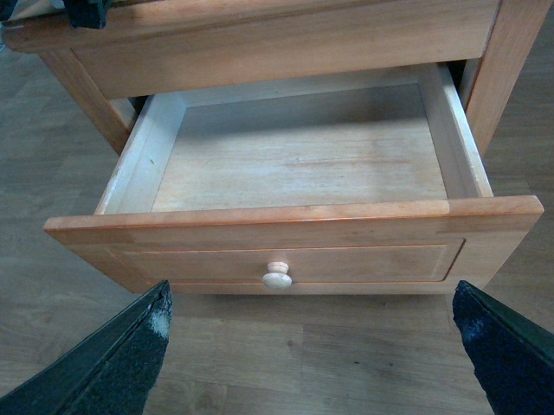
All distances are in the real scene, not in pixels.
the spot at (158,38) → the spot at (16,376) length ... 69.0 centimeters.
the spot at (294,121) z-depth ... 45.0 centimeters.
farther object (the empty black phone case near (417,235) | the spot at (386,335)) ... No empty black phone case in this image.
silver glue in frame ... Nope.
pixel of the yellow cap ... No yellow cap in this image.
